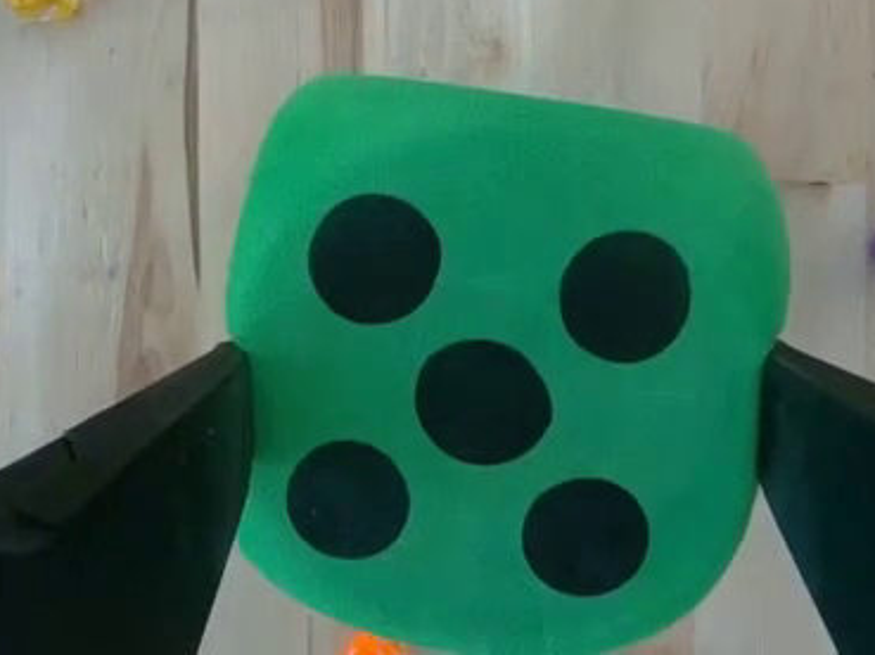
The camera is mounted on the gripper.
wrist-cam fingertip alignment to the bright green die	Left 0.2 cm and up 0.6 cm
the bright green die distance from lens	9.9 cm
